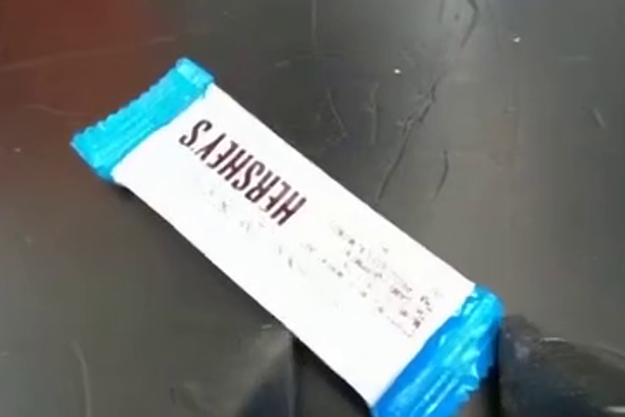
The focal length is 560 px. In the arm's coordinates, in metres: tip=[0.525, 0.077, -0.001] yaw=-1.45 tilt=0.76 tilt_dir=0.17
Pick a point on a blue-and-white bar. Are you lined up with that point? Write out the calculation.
Blue-and-white bar: at (291, 250)
Where the gripper would land if lowered straight down: (392, 353)
Offset right in the picture ≈ -0.019 m
Offset up in the picture ≈ 0.018 m
Picture right, in the arm's axes = (cos(yaw), sin(yaw)) = (cos(-1.45), sin(-1.45)) = (0.121, -0.993)
Picture up, in the arm's axes = (-sin(yaw), cos(yaw)) = (0.993, 0.121)
Move = offset right × picture right + offset up × picture up = -0.019 × (0.121, -0.993) + 0.018 × (0.993, 0.121) = (0.016, 0.021) m
New position = tip + move = (0.525, 0.077) + (0.016, 0.021) = (0.541, 0.098) m
Length of the move = √(0.016² + 0.021²) = 0.026 m
Lined up (within 0.02 m)? 0.026 ≥ 0.02, so no
